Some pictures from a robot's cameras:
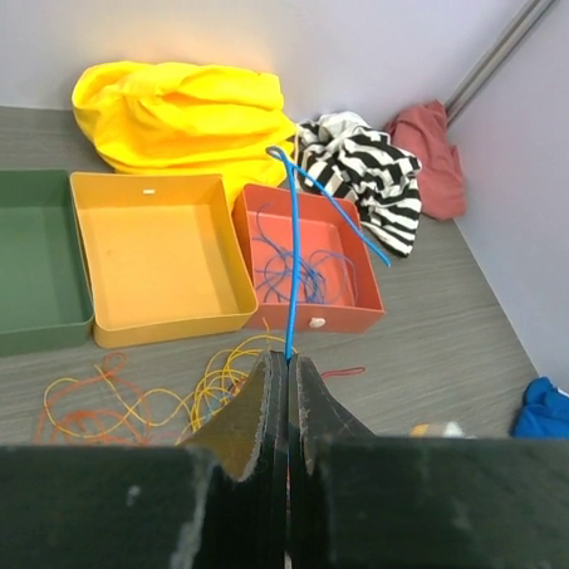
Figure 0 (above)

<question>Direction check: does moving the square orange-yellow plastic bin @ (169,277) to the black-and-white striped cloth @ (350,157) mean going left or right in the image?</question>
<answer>right</answer>
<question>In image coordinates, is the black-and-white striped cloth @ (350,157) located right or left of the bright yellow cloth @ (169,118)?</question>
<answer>right</answer>
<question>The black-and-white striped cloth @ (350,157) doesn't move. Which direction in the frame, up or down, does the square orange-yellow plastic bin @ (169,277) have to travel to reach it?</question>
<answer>up</answer>
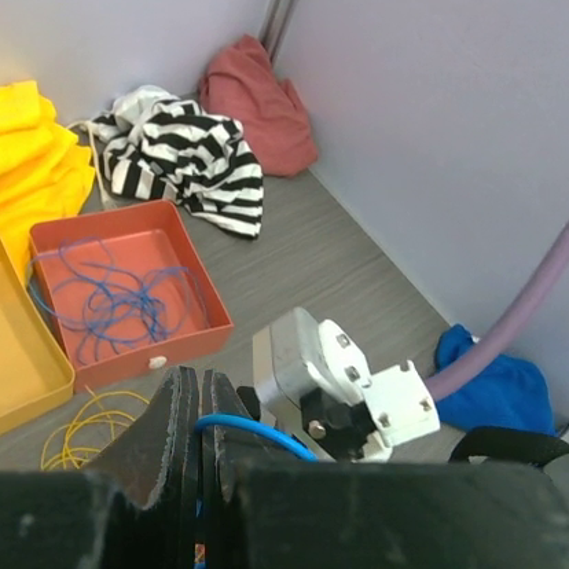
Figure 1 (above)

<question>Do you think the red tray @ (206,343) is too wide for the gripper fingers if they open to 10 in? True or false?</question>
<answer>false</answer>
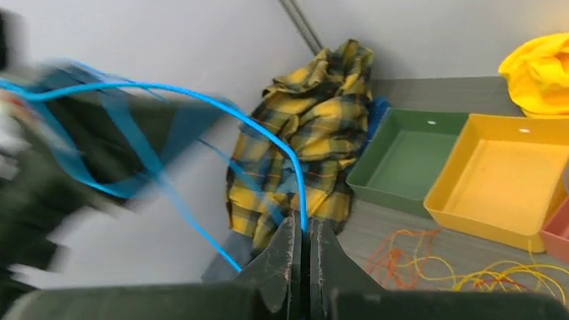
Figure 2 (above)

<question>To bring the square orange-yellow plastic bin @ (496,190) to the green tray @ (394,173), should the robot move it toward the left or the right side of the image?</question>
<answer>left</answer>
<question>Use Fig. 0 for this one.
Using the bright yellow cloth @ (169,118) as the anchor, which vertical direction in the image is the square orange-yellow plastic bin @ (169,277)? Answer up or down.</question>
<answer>down</answer>
